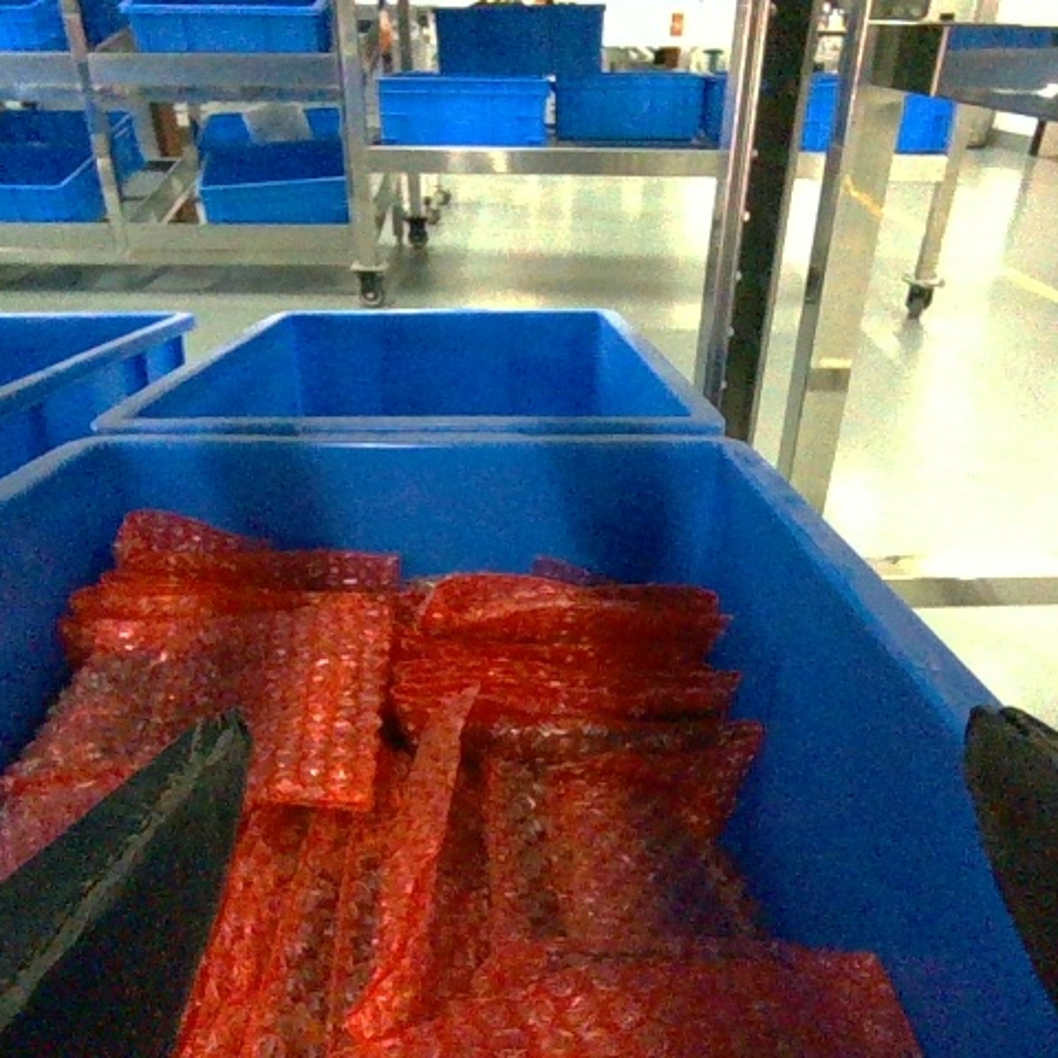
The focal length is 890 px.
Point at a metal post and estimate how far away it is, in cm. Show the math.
Pixel: (869, 111)
Edge pixels: (813, 250), (872, 259)
Apparent size = √((872 - 813)² + (259 - 250)²) = 60 px
Real size ≈ 4.6 cm
Distance from the camera = focal length · real size / apparent size = 890 · 4.6 / 60 = 68.2 cm
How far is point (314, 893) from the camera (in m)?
0.277
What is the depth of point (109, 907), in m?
0.070
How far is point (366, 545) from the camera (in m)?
0.477
